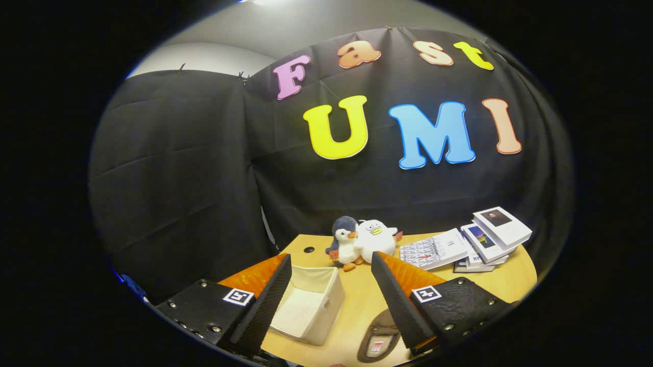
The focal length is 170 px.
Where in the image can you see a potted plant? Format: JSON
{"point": null}
camera to the spot at pixel (386, 80) distance pls
I need it in centimetres. Format: JSON
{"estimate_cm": 55.5}
Give the pixel coordinates of the wooden counter. Format: JSON
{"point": [356, 306]}
